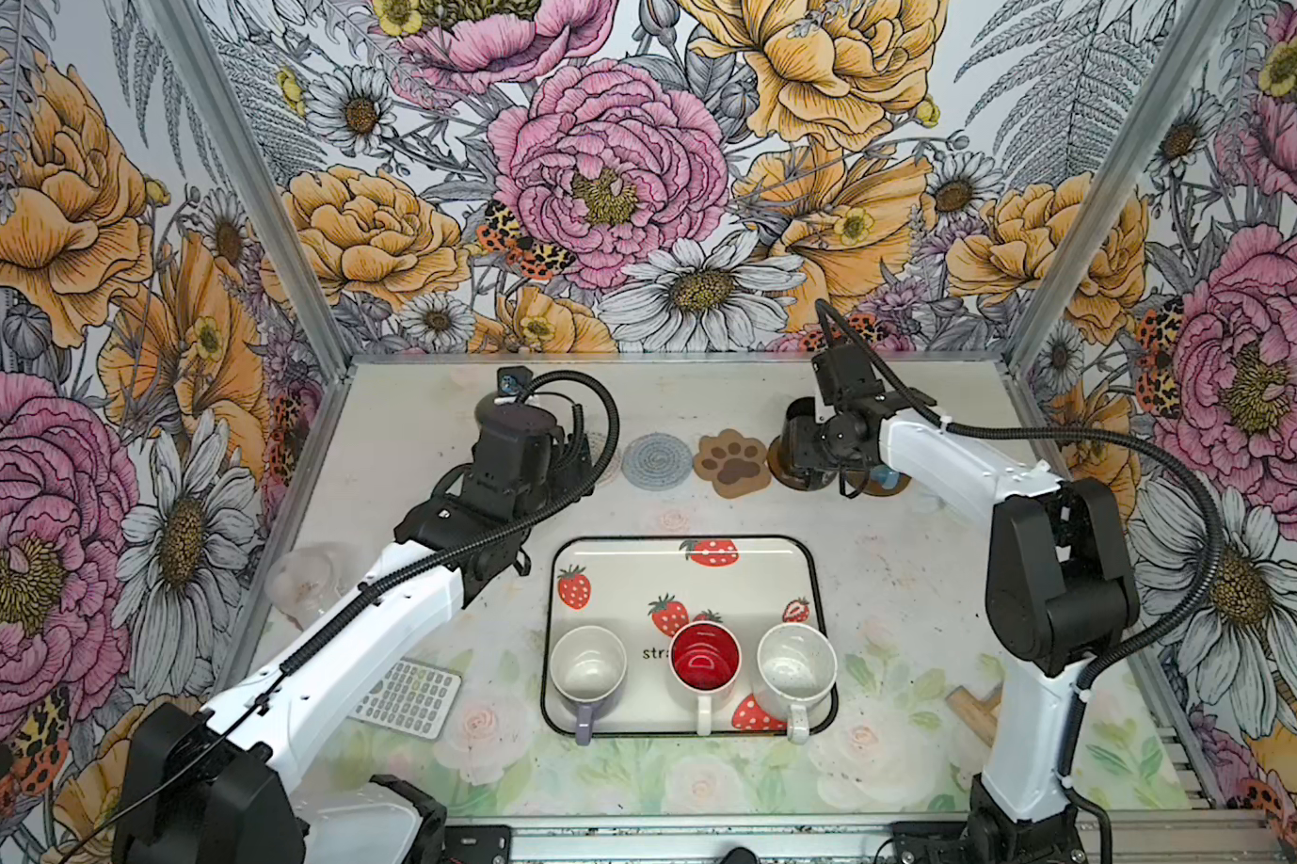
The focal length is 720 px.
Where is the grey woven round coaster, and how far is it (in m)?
(657, 460), 1.102 m
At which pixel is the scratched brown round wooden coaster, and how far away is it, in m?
(775, 460), 1.085 m
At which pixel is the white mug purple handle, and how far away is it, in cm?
(589, 663), 87.9 cm
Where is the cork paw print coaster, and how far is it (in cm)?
(737, 465), 109.8 cm
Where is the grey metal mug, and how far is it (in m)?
(491, 411), 1.028 m
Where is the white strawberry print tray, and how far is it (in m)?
(645, 588), 0.957 m
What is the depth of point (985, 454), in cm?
62.4
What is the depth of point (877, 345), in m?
1.291
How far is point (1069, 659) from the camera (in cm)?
55.7
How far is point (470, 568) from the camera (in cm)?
55.9
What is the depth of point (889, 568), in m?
0.986
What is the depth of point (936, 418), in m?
0.686
